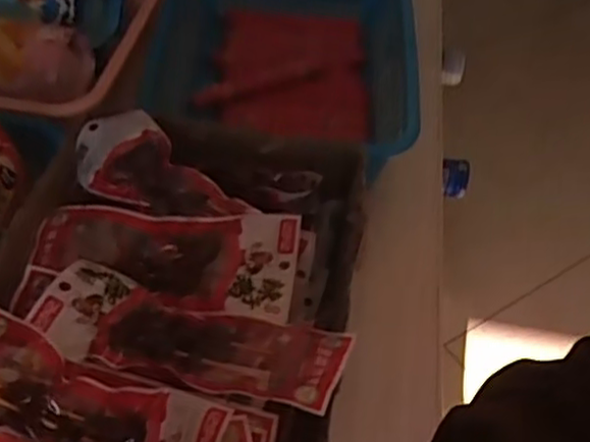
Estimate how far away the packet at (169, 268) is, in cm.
51.3
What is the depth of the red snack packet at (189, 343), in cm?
45.6
